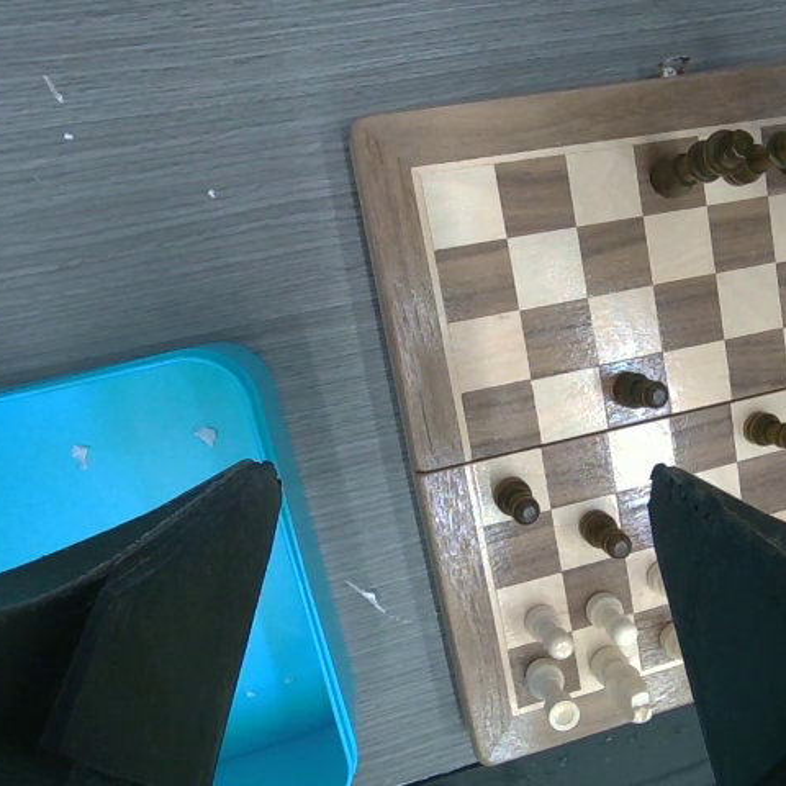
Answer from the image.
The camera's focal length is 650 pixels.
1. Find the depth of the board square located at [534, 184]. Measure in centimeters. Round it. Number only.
26
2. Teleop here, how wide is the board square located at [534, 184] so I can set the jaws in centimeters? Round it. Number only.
3
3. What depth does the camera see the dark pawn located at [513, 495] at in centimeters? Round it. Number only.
27
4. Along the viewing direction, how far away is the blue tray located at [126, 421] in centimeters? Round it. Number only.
26
